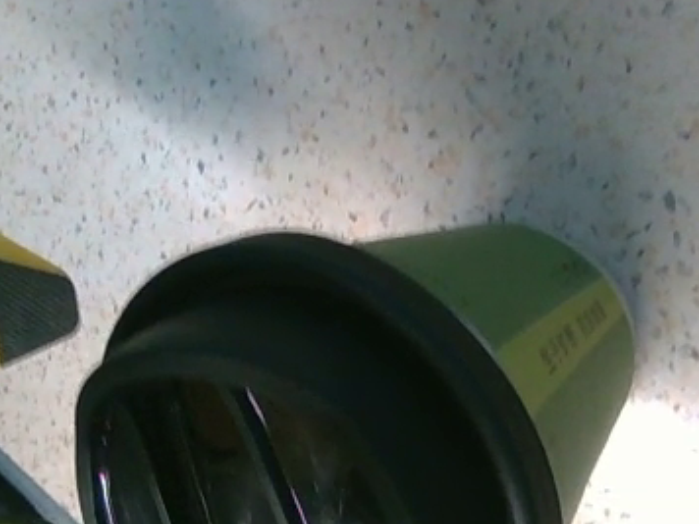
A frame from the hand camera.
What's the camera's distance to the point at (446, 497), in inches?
about 3.8 in

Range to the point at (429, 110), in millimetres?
about 217 mm

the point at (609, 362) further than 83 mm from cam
yes

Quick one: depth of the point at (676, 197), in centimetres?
about 18.4 cm

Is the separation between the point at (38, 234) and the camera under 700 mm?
yes

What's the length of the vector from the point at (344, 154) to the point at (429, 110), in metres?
about 0.032 m

